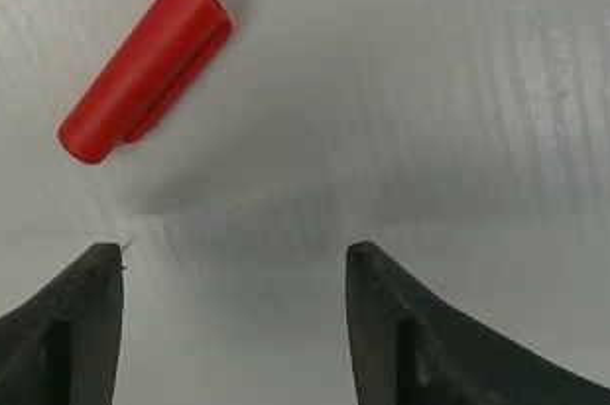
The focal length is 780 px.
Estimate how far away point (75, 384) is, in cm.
10.4
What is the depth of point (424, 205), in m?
0.154
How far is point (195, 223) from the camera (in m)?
0.159
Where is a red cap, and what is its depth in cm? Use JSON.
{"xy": [180, 34], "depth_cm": 13.6}
